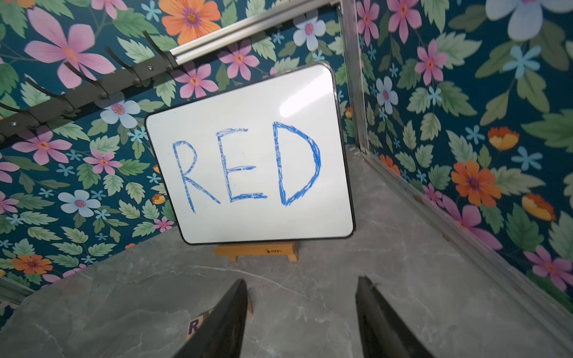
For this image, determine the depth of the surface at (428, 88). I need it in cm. 37.6
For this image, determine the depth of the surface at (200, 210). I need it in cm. 45.0
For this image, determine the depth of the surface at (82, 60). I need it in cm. 41.7
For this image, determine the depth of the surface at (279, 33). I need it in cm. 47.8
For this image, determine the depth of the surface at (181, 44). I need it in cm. 44.3
